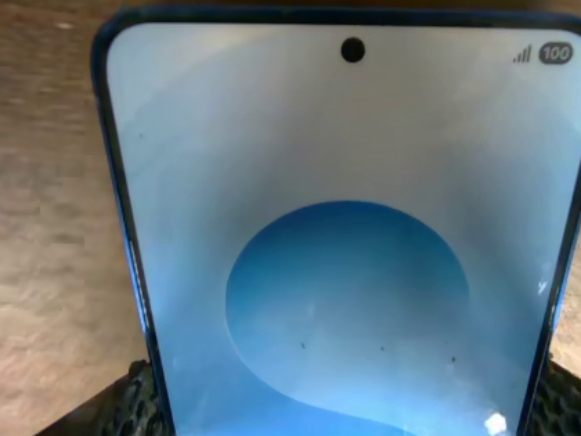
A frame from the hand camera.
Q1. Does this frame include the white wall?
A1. no

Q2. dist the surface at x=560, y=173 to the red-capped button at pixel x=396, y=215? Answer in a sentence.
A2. I can't spot any red-capped button.

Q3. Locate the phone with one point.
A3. x=350, y=241

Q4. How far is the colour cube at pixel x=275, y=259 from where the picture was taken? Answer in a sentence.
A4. I can't find the colour cube in this picture.

